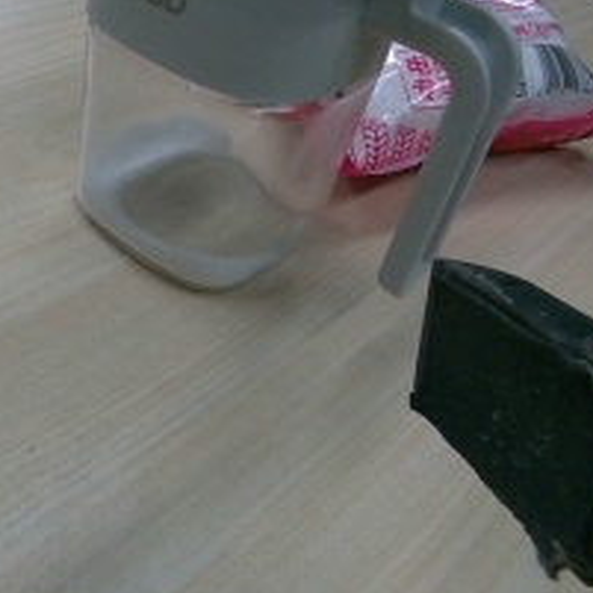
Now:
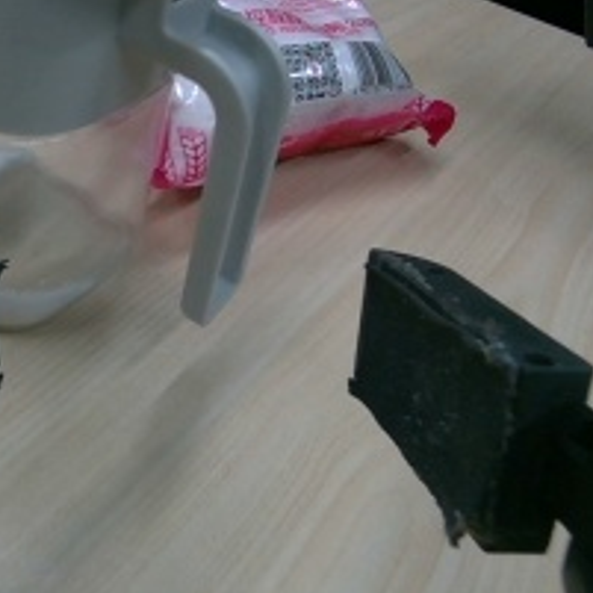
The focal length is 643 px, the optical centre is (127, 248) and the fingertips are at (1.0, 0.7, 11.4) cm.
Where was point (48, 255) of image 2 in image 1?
[238, 225]
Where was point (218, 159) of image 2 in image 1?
[448, 133]
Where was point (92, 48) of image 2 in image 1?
[339, 25]
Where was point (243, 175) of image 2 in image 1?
[470, 150]
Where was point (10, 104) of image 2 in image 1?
[255, 74]
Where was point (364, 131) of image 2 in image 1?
[541, 135]
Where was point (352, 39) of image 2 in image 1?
[537, 42]
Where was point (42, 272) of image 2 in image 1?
[233, 241]
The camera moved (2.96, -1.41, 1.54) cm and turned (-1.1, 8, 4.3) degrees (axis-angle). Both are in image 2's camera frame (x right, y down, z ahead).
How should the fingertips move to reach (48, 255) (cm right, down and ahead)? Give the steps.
Match in image 1: (238, 225)
Lens distortion: small
Corrected for the turn = (238, 225) rotated by (1.1, -8, -4.3) degrees = (145, 208)
Shift in x = 145 - 48 = 97 px
Pixels from centre = 145 - 127 = 18 px
Depth = (focal length × move right - pixels from centre × move ahead) / shift = (643 × 2.96 - 18 × 1.54) / 97 = (1903.28 - 27.72) / 97 = 1875.56 / 97 = 19.3 cm
Right of the camera = (x - centre x) × depth / focal length = (48 - 127) × 19.3 / 643 = -2.4 cm
Down from the camera = (y - centre y) × depth / focal length = (255 - 248) × 19.3 / 643 = 0.2 cm
From the fingertips = (right, down, depth) - fingertips = (-2.4, 0.2, 19.3) - (1.0, 0.7, 11.4) = (-3.4, -0.5, 7.9) cm
Is that point where the fingertips would close? no
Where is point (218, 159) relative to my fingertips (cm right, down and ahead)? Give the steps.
Match in image 1: (448, 133)
Lens distortion: small
Corrected for the turn = (448, 133) rotated by (1.1, -8, -4.3) degrees = (334, 108)
Shift in x = 334 - 218 = 116 px
Pixels from centre = 334 - 127 = 207 px
Depth = (focal length × move right - pixels from centre × move ahead) / shift = (643 × 2.96 - 207 × 1.54) / 116 = (1903.28 - 318.78) / 116 = 1584.5 / 116 = 13.7 cm
Right of the camera = (x - centre x) × depth / focal length = (218 - 127) × 13.7 / 643 = 1.9 cm
Down from the camera = (y - centre y) × depth / focal length = (159 - 248) × 13.7 / 643 = -1.9 cm
From the fingertips = (right, down, depth) - fingertips = (1.9, -1.9, 13.7) - (1.0, 0.7, 11.4) = (0.9, -2.6, 2.3) cm
Is that point where the fingertips would close? no
